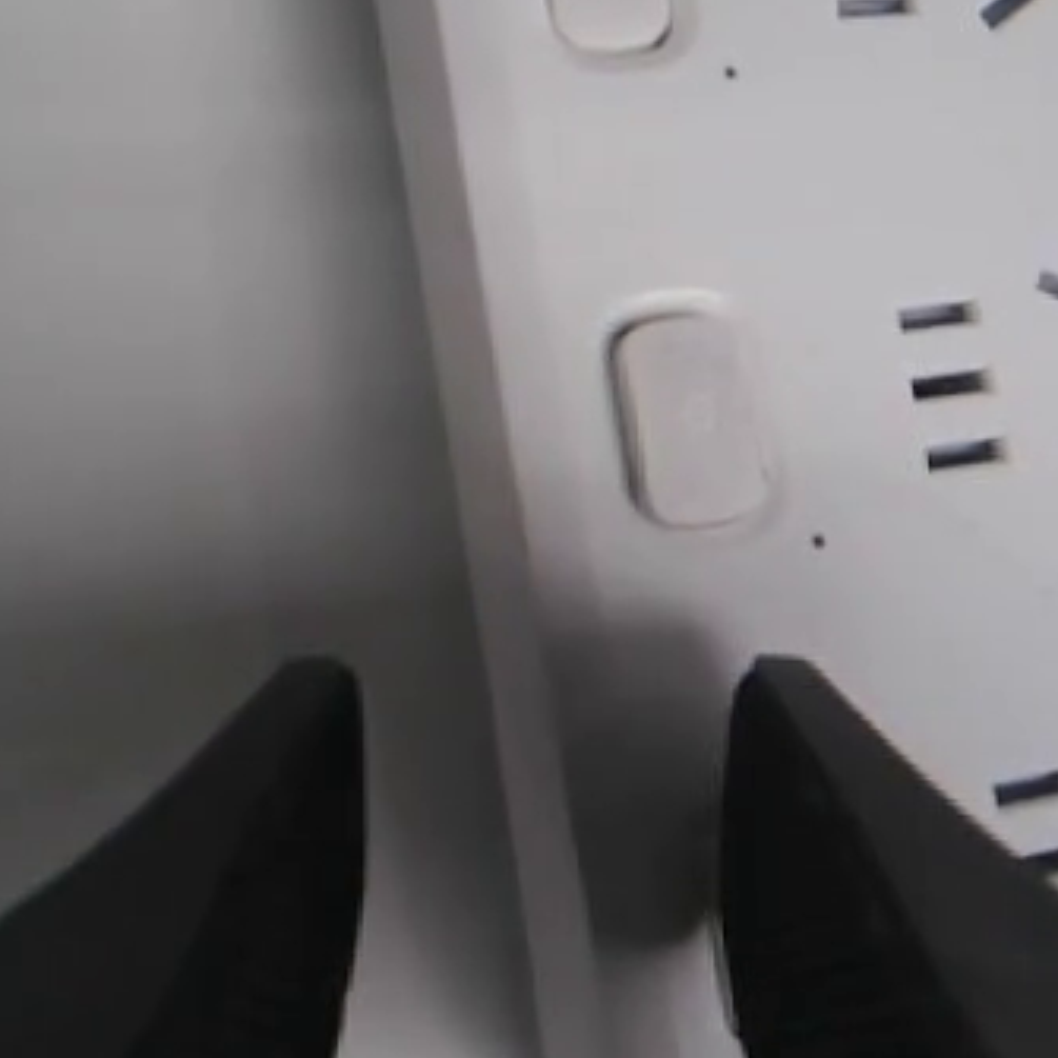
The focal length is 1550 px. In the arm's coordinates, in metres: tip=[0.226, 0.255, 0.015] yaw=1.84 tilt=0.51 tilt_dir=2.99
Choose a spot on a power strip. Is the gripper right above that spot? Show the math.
Power strip: pixel (907, 143)
Spot straight below the gripper: (544, 859)
Offset right in the image ~ 0.032 m
Offset up in the image ~ 0.061 m
Image right, in the arm's axes = (cos(yaw), sin(yaw)) = (cos(1.84), sin(1.84)) = (-0.266, 0.964)
Image up, in the arm's axes = (-sin(yaw), cos(yaw)) = (-0.964, -0.266)
Move = offset right * image right + offset up * image up = 0.032 * (-0.266, 0.964) + 0.061 * (-0.964, -0.266) = (-0.067, 0.015) m
Goal = tip + move = (0.226, 0.255) + (-0.067, 0.015) = (0.159, 0.270) m
Length of the move = sqrt((-0.067)**2 + 0.015**2) = 0.069 m
Lined up (within 0.02 m)? 0.069 >= 0.02, so no
